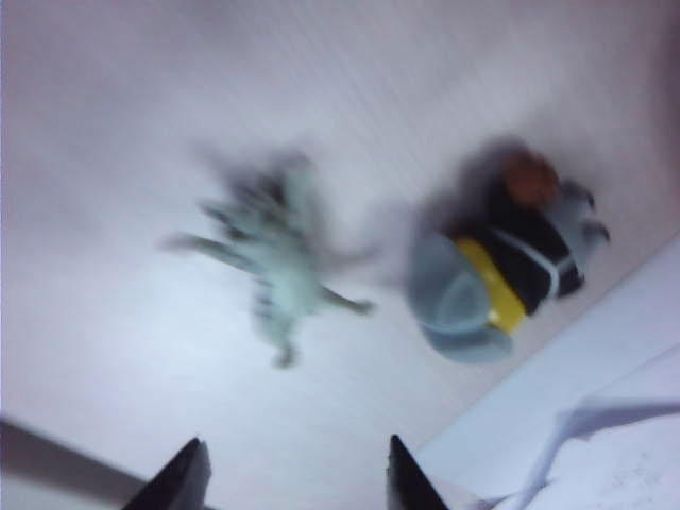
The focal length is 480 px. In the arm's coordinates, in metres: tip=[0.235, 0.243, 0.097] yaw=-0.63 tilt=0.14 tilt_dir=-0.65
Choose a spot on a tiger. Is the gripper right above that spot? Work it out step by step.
Tiger: pixel (271, 250)
Where the gripper would land: (294, 295)
Gap right in the image ≈ -0.006 m
Gap up in the image ≈ 0.014 m
Image right, in the arm's axes = (cos(yaw), sin(yaw)) = (cos(-0.63), sin(-0.63)) = (0.808, -0.589)
Image up, in the arm's axes = (-sin(yaw), cos(yaw)) = (0.589, 0.808)
Move = gap right × image right + gap up × image up = -0.006 × (0.808, -0.589) + 0.014 × (0.589, 0.808) = (0.003, 0.015) m
New position = tip + move = (0.235, 0.243) + (0.003, 0.015) = (0.238, 0.258) m
Length of the move = √(0.003² + 0.015²) = 0.015 m
Lined up (within 0.02 m)? 0.015 < 0.02, so yes
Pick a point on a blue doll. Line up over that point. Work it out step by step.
Blue doll: pixel (499, 271)
Where the gripper would land: (294, 295)
Gap right in the image ≈ 0.056 m
Gap up in the image ≈ 0.008 m
Image right, in the arm's axes = (cos(yaw), sin(yaw)) = (cos(-0.63), sin(-0.63)) = (0.808, -0.589)
Image up, in the arm's axes = (-sin(yaw), cos(yaw)) = (0.589, 0.808)
Move = gap right × image right + gap up × image up = 0.056 × (0.808, -0.589) + 0.008 × (0.589, 0.808) = (0.050, -0.027) m
New position = tip + move = (0.235, 0.243) + (0.050, -0.027) = (0.285, 0.216) m
Length of the move = √(0.050² + (-0.027)²) = 0.057 m
Already lined up (within 0.02 m)? 0.057 ≥ 0.02, so no
